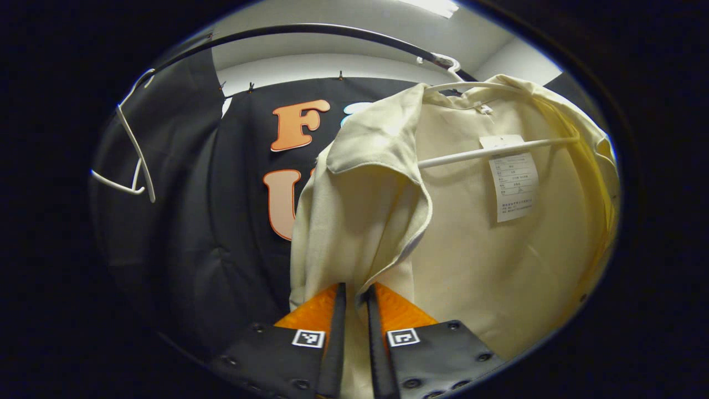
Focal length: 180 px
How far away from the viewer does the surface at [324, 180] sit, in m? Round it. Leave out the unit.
0.13
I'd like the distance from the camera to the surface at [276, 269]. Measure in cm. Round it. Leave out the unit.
58
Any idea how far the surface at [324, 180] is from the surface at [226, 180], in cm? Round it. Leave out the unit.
71
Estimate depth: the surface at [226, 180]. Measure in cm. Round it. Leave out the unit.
61
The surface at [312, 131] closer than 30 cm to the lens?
nope
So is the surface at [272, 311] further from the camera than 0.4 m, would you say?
yep
